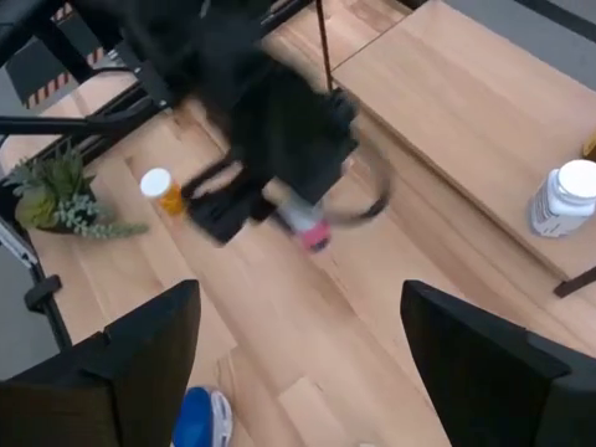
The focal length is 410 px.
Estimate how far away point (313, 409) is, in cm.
45.7
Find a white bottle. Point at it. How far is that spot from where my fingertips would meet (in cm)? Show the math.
Where the fingertips would meet: pixel (306, 294), depth ≈ 10.9 cm
White bottle: pixel (575, 185), depth ≈ 35.8 cm
Forward = object depth - fingertip depth = 35.8 - 10.9 = 24.9 cm
Right of the fingertips ≈ 26.5 cm
Down from the fingertips ≈ -5.4 cm
Distance = sqrt(forward^2 + right^2 + down^2) = sqrt(24.9^2 + 26.5^2 + (-5.4)^2) = 36.8 cm
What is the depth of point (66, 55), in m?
1.485
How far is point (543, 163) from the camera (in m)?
0.461
